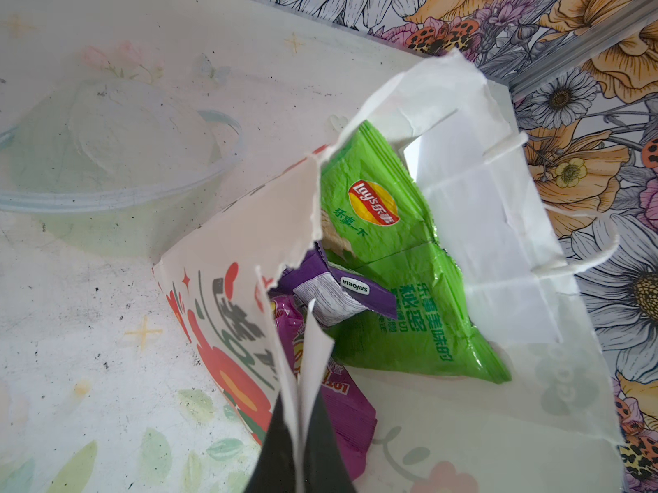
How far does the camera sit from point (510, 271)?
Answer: 174 millimetres
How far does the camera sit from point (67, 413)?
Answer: 228 millimetres
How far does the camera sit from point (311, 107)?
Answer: 416 millimetres
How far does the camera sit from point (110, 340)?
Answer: 250 millimetres
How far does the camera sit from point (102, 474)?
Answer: 234 millimetres
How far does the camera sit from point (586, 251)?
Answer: 694 millimetres
